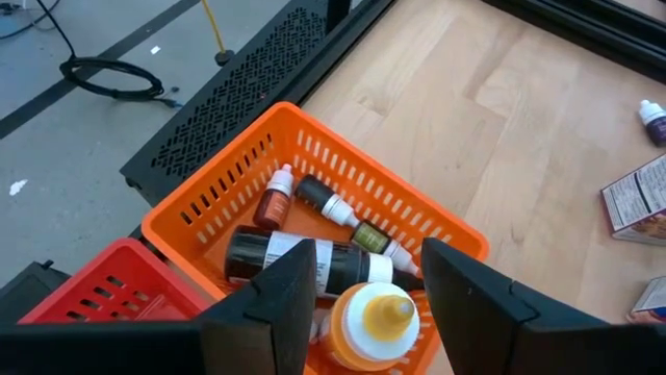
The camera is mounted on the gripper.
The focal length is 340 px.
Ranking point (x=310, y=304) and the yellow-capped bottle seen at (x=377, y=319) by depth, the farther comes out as the yellow-capped bottle seen at (x=377, y=319).
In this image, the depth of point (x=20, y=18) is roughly 135.4 centimetres.
